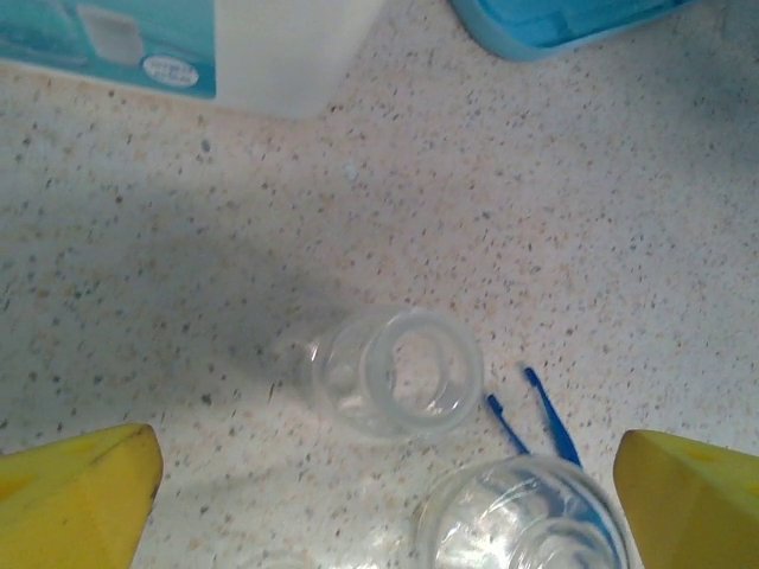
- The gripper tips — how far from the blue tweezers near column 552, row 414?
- About 15.0 cm from the blue tweezers near column 552, row 414.
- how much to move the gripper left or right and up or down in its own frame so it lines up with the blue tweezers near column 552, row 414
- Move the gripper 7.8 cm right and 8.1 cm down.
